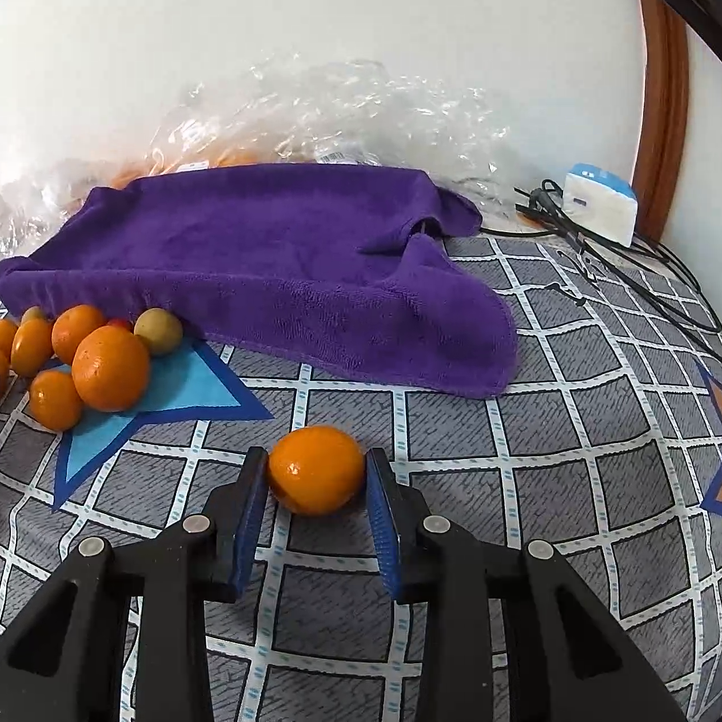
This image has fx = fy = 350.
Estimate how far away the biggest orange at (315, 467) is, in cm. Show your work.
Physical span ≈ 2.9 cm
Edge pixels: (314, 426), (318, 515)
Apparent span = √((318 − 314)² + (515 − 426)²) = 89 px
Depth = focal length × physical span ÷ apparent span = 350 × 2.9 ÷ 89 = 11.4 cm
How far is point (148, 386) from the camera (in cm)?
16.8
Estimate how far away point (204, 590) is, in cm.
6.1
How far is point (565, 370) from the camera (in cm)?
14.8
